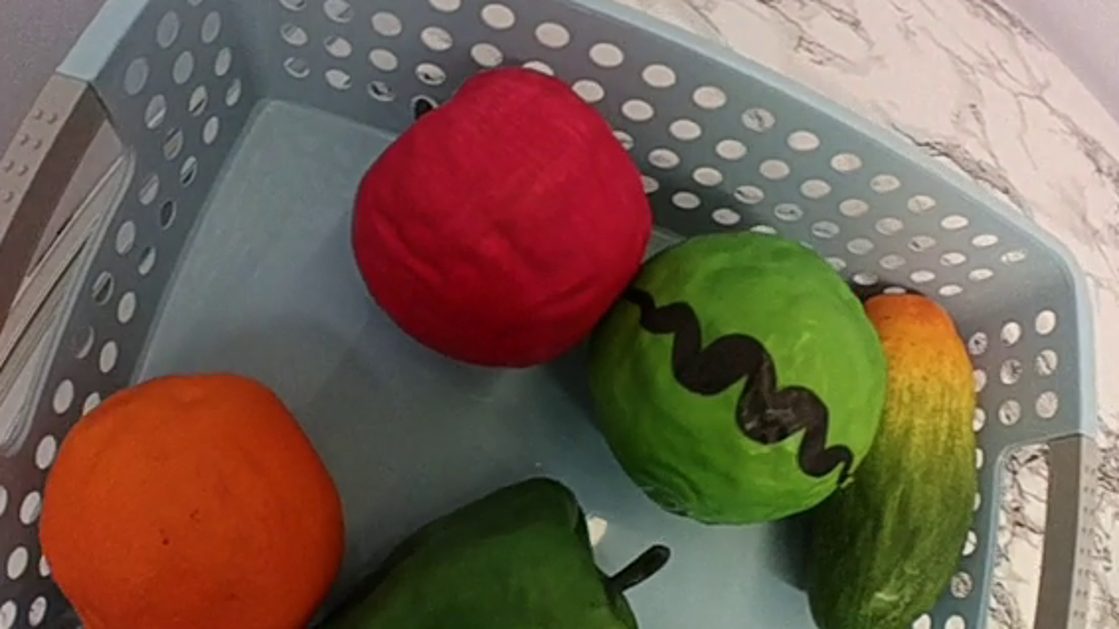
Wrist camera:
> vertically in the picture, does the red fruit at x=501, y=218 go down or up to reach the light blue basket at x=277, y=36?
up
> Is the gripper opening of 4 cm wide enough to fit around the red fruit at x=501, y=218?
No
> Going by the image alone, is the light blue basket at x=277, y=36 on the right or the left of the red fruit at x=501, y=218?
left
